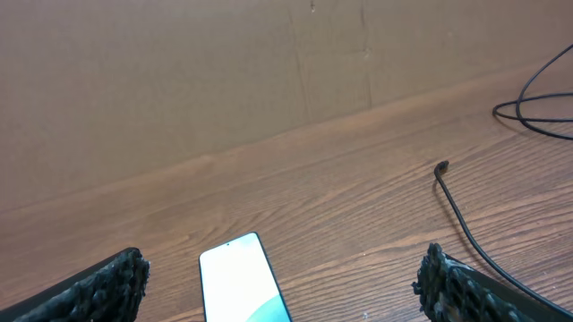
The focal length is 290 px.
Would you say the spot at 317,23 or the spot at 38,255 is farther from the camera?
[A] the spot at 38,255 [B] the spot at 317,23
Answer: [B]
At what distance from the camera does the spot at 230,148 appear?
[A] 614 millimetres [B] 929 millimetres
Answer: [A]
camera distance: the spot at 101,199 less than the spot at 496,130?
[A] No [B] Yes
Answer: [A]
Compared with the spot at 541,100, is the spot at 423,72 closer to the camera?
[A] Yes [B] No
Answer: [B]
